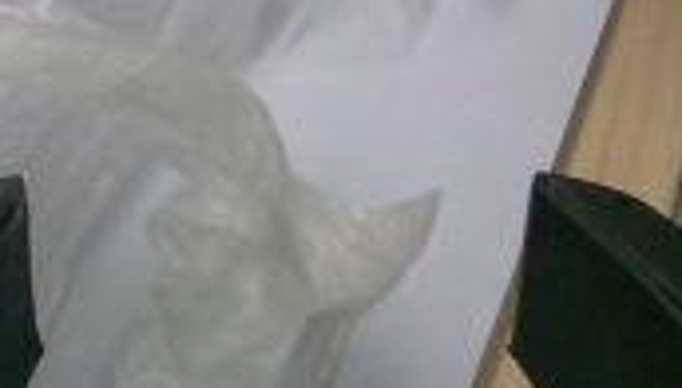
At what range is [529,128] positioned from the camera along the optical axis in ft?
0.61

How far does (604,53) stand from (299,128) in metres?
0.07

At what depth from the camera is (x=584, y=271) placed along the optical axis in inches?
3.42

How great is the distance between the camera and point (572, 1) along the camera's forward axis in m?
0.21

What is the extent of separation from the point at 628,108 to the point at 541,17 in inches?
1.10

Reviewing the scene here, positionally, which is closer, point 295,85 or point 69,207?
point 69,207

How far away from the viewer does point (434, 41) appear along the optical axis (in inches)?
7.68

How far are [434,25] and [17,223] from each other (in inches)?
5.15

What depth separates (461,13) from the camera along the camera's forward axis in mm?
201

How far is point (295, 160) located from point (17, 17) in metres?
0.06

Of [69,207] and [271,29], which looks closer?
[69,207]

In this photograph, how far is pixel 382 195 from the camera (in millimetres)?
171

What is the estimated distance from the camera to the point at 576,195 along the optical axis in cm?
9.4

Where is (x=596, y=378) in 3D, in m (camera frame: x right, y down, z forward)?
(0.023, 0.017, 0.085)

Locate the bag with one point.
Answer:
(227,199)

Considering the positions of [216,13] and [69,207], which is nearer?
[69,207]

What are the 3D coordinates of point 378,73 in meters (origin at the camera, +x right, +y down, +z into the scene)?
(0.007, -0.026, 0.188)

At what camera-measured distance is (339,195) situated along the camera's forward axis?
0.557 ft
